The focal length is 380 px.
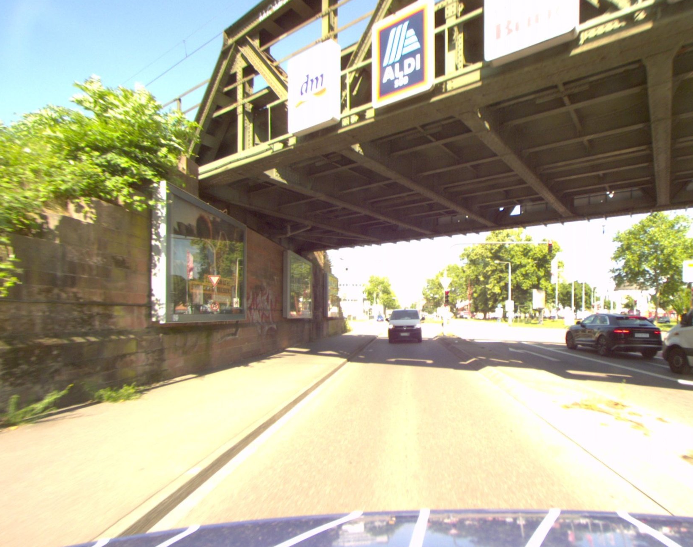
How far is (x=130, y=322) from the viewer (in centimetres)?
799

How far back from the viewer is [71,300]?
680 cm

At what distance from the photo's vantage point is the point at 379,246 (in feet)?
63.5

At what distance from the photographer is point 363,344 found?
20.3 m

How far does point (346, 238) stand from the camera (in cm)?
1851

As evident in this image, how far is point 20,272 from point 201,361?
15.2ft

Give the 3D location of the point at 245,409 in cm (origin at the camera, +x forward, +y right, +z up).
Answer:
(662, -159, -226)

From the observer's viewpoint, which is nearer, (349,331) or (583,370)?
(583,370)

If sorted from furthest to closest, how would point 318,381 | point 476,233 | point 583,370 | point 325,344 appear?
1. point 325,344
2. point 476,233
3. point 583,370
4. point 318,381

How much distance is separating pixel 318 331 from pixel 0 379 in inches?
681

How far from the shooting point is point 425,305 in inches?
2496

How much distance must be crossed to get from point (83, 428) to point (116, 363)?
178cm

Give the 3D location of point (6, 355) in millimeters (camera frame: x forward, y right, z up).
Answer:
(5735, -4132, -1085)

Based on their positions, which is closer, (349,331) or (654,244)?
(349,331)

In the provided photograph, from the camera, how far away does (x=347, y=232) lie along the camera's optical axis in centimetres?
1710

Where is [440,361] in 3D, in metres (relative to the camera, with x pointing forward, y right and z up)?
(12.31, 3.19, -2.92)

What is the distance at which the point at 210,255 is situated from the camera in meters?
10.5

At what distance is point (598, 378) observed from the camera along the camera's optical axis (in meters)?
8.58

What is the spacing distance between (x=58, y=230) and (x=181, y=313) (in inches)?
114

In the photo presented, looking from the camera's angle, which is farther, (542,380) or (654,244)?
(654,244)

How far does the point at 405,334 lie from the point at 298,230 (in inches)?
294

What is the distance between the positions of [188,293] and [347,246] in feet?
38.6

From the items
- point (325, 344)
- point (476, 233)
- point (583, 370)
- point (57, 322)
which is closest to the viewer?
point (57, 322)
